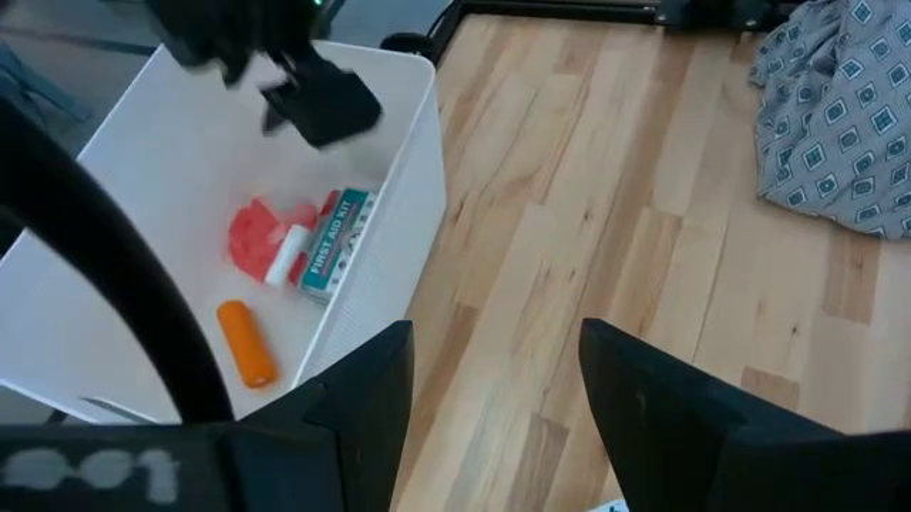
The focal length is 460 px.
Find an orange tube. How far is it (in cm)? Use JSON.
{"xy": [254, 361], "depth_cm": 50.8}
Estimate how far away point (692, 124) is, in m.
0.564
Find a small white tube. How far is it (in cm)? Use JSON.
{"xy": [295, 241], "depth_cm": 54.6}
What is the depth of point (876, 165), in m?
0.431
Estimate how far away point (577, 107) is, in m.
0.622
